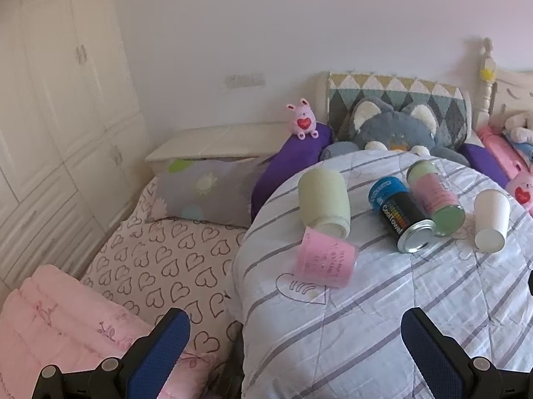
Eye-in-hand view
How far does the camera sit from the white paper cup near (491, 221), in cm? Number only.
29.8
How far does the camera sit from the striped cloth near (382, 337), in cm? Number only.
26.0
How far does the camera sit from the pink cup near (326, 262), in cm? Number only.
28.8
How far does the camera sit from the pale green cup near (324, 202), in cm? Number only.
34.9
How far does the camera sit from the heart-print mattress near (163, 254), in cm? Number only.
101.5
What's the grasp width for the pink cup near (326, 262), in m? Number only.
0.067
